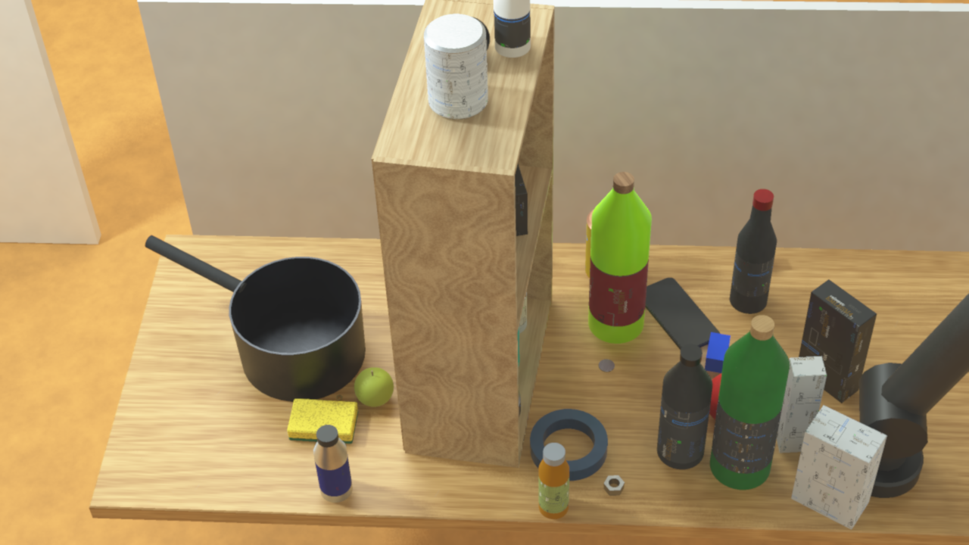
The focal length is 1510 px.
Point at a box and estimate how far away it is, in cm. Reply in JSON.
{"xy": [800, 401], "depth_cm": 212.7}
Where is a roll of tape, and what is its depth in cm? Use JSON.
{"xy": [576, 423], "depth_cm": 224.3}
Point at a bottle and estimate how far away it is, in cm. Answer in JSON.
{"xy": [332, 465], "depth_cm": 211.1}
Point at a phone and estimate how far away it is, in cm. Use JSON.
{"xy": [678, 313], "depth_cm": 239.6}
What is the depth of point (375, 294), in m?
2.453
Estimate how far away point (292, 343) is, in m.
2.381
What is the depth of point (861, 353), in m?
2.213
